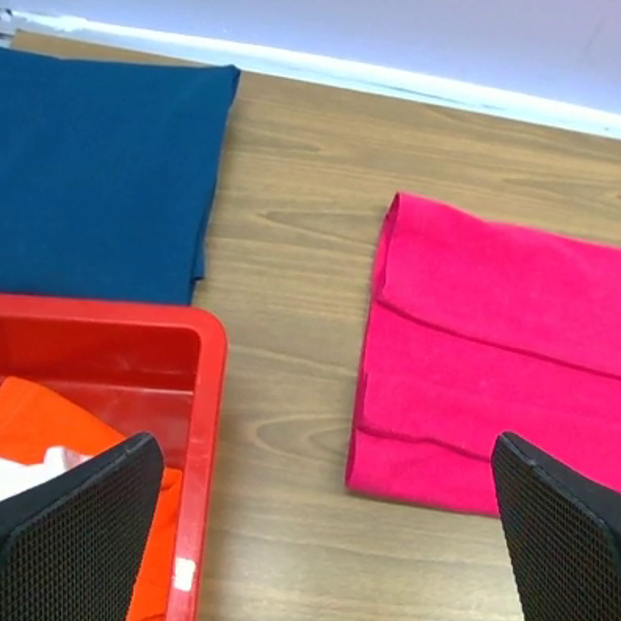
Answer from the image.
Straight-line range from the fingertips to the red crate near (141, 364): 24 centimetres.
